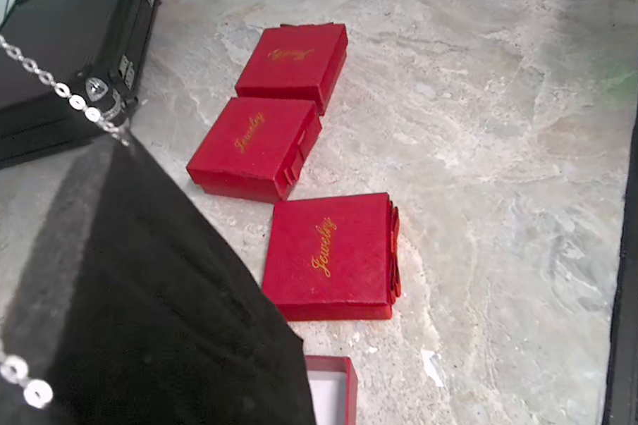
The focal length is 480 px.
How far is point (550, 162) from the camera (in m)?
0.333
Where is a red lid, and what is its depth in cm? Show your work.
Pixel: (255, 147)
Edge pixels: (231, 195), (276, 99)
Size in pixels = √((276 − 231)² + (195 − 99)²) = 106 px
Real size ≈ 8.5 cm
Distance from the camera = focal length × real size / size in pixels = 480 × 8.5 / 106 = 38.5 cm
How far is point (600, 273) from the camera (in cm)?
28.0
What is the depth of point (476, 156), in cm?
35.3
